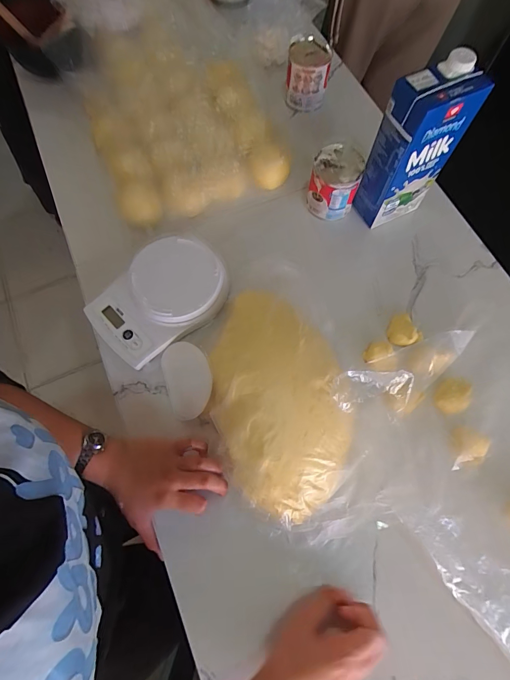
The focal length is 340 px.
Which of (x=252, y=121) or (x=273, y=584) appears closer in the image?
(x=273, y=584)

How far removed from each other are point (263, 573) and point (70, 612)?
11.01 inches

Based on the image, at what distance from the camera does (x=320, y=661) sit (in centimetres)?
31.8

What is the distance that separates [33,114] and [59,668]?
0.857 metres

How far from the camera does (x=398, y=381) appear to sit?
15.52 inches

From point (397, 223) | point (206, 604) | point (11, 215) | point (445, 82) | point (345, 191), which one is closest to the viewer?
point (445, 82)

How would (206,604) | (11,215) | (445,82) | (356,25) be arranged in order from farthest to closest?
(11,215) > (356,25) > (206,604) > (445,82)

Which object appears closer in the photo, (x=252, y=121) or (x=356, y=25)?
(x=252, y=121)

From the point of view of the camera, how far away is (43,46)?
594 millimetres

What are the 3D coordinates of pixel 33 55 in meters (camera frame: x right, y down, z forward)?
(-0.394, -0.506, 0.613)

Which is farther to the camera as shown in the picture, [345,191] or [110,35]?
[110,35]

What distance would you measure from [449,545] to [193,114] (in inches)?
27.76

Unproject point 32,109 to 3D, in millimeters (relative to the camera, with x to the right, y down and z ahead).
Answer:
(-435, -451, 672)

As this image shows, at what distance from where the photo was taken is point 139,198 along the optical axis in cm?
51.1

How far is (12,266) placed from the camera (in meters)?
1.530

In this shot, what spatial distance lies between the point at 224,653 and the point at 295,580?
0.106 m

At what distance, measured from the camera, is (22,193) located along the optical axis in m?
1.437

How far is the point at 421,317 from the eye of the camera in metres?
0.483

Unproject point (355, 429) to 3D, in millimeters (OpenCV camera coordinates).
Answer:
(117, 105, 403)

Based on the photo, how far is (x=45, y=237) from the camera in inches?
57.93

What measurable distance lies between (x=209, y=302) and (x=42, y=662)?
36.3 centimetres

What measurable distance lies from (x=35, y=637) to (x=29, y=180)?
65.01 inches

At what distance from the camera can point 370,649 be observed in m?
0.323
